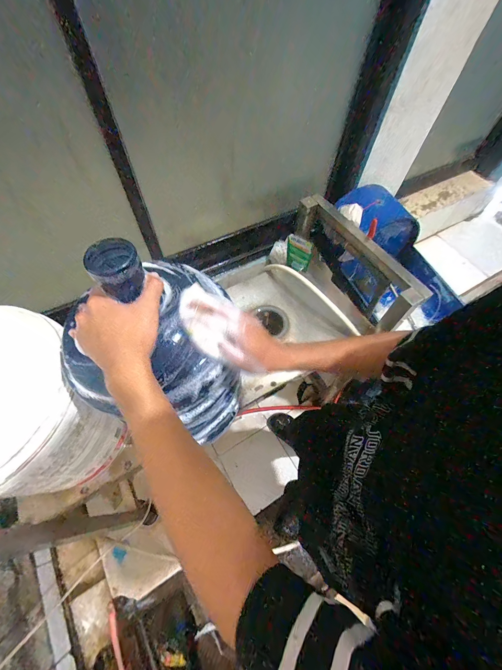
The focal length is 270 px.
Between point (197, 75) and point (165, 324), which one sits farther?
point (197, 75)

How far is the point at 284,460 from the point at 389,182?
1.49 meters

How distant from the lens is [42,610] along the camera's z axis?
0.94 m

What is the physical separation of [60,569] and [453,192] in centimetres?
258.5

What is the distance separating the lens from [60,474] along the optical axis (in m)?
0.48

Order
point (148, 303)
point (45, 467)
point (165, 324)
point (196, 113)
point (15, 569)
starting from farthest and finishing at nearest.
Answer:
1. point (15, 569)
2. point (196, 113)
3. point (45, 467)
4. point (165, 324)
5. point (148, 303)

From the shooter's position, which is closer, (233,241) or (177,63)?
(177,63)

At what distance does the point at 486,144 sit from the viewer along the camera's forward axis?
1.26 m

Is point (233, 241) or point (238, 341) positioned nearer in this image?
point (238, 341)

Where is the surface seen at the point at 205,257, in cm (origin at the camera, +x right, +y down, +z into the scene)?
(-15.4, -26.1, 91.2)

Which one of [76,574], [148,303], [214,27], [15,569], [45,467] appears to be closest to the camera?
[148,303]

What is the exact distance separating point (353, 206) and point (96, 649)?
185.5 cm

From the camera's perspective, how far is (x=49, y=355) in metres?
0.43

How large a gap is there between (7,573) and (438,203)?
2.44m

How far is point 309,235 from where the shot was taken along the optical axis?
0.90 meters

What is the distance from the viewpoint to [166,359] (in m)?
0.35

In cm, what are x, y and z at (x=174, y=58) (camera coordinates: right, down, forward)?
(-19.0, -68.7, 67.2)

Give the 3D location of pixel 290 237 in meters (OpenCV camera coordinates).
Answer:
(0.125, -0.309, 0.855)

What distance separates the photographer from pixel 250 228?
3.076 feet

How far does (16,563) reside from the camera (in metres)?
0.96

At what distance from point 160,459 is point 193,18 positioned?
33.00 inches

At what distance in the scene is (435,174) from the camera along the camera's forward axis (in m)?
1.53

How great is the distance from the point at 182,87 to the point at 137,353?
2.688 ft
